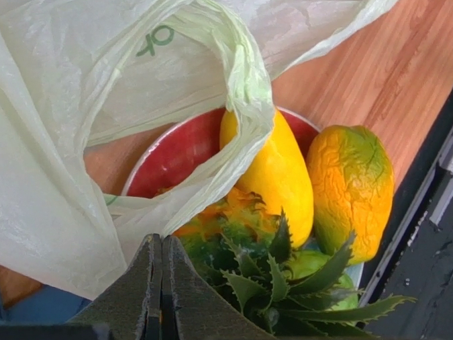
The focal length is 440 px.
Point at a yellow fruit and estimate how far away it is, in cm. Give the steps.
Position in the image: (350, 171)
Edge pixels: (346, 126), (360, 262)
Size in pixels = sqrt((360 - 346)**2 + (262 - 126)**2) = 137 px
True size ~ 10.4 cm
Distance = focal length * true size / size in pixels = 440 * 10.4 / 137 = 33.4 cm
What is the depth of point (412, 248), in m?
0.42
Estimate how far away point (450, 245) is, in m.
0.43
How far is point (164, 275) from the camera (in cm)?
10.9
